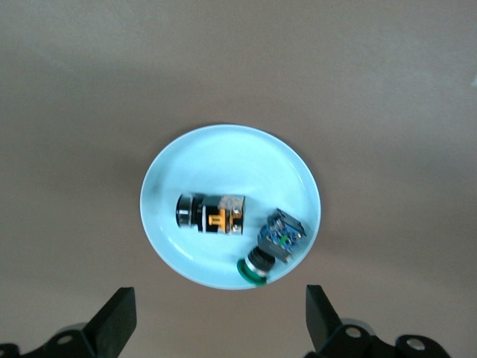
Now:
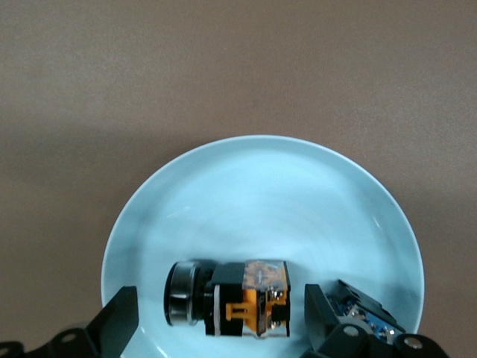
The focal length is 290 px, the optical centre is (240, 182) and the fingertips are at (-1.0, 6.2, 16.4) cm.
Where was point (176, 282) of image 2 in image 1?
[182, 205]
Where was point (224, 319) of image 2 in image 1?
[208, 224]
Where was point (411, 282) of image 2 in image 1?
[315, 211]
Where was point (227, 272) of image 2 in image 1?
[210, 200]
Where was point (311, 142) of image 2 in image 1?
[258, 130]
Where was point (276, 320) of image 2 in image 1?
[235, 225]
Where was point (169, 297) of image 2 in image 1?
[178, 213]
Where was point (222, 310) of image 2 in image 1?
[207, 219]
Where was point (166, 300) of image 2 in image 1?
[177, 214]
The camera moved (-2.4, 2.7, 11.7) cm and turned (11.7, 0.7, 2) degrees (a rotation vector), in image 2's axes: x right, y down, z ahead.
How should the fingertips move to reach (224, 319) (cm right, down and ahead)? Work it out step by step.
Same point in image 1: (208, 224)
Lens distortion: small
With the camera's turn undone = (208, 224) rotated by (-11.7, -0.7, -2) degrees = (205, 289)
Disparity in y = 289 - 319 = -30 px
Pixels from centre = 289 - 182 = 107 px
Depth = (focal length * move down - pixels from centre * move ahead) / disparity = (290 * 2.7 - 107 * 11.7) / (-30) = (783 - 1251.9) / (-30) = -468.9 / (-30) = 15.6 cm
Right of the camera = (x - centre x) * depth / focal length = (224 - 240) * 15.6 / 290 = -0.9 cm
Down from the camera = (y - centre y) * depth / focal length = (319 - 182) * 15.6 / 290 = 7.4 cm
Offset = (right, down, depth) - fingertips = (-0.9, 7.4, 15.6) - (-1.0, 6.2, 16.4) = (0.1, 1.2, -0.8) cm
Between the fingers? maybe
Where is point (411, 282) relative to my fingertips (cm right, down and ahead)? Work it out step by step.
Same point in image 1: (315, 211)
Lens distortion: small
With the camera's turn undone = (315, 211) rotated by (-11.7, -0.7, -2) degrees = (316, 270)
Disparity in x = 316 - 411 = -95 px
Pixels from centre = 316 - 240 = 76 px
Depth = (focal length * move right - pixels from centre * move ahead) / disparity = (290 * (-2.4) - 76 * 11.7) / (-95) = (-696 - 889.2) / (-95) = -1585.2 / (-95) = 16.7 cm
Right of the camera = (x - centre x) * depth / focal length = (411 - 240) * 16.7 / 290 = 9.8 cm
Down from the camera = (y - centre y) * depth / focal length = (282 - 182) * 16.7 / 290 = 5.8 cm
Offset = (right, down, depth) - fingertips = (9.8, 5.8, 16.7) - (-1.0, 6.2, 16.4) = (10.8, -0.4, 0.3) cm
Between the fingers? no
